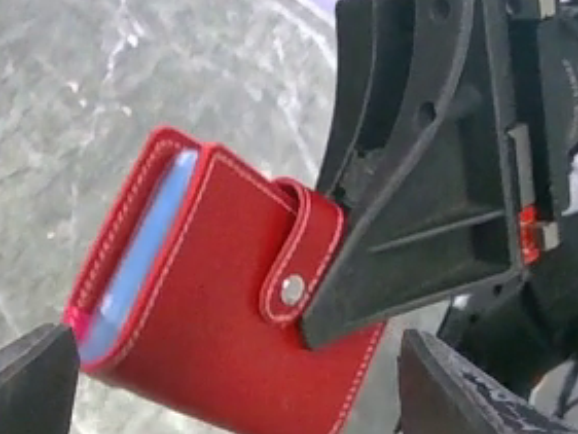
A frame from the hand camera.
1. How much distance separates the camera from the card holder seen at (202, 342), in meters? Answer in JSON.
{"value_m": 0.23}
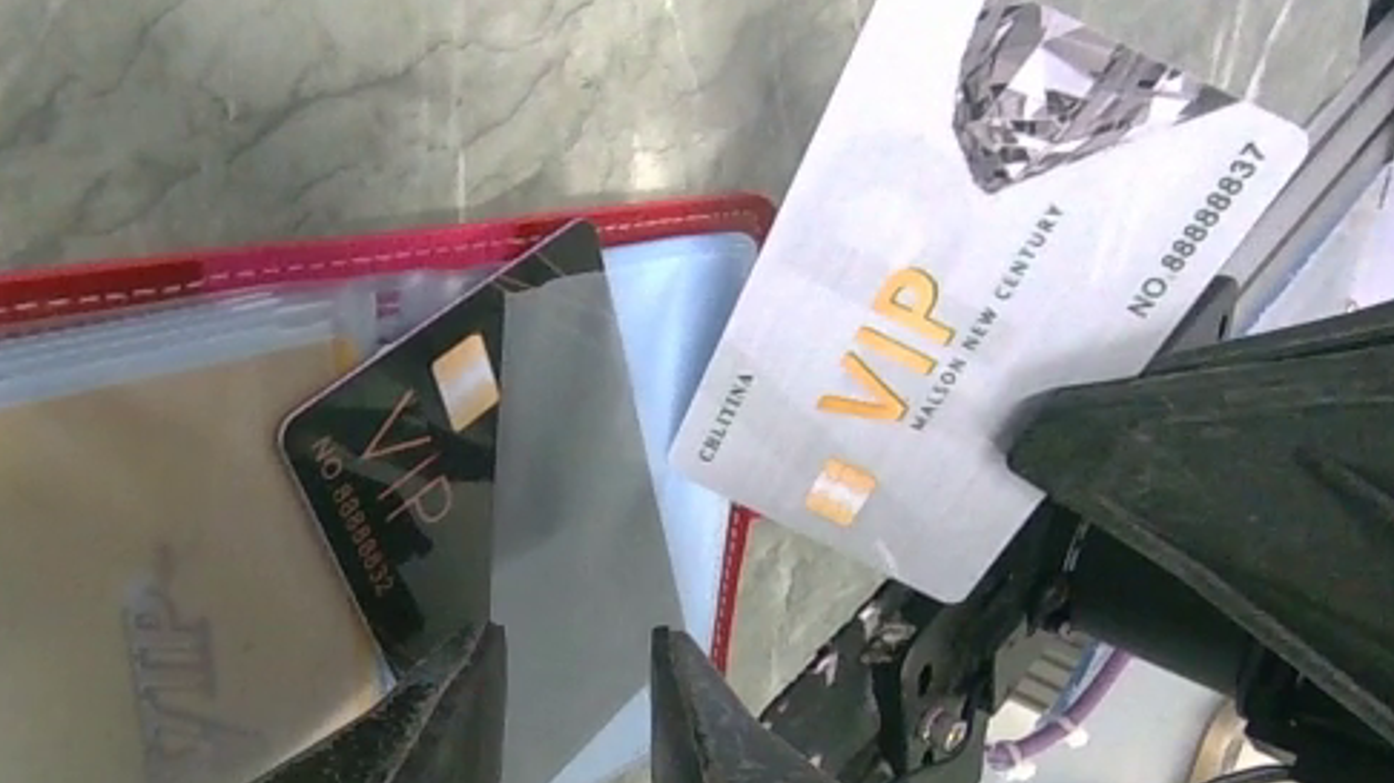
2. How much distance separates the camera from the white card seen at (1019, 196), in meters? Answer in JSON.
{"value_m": 0.14}
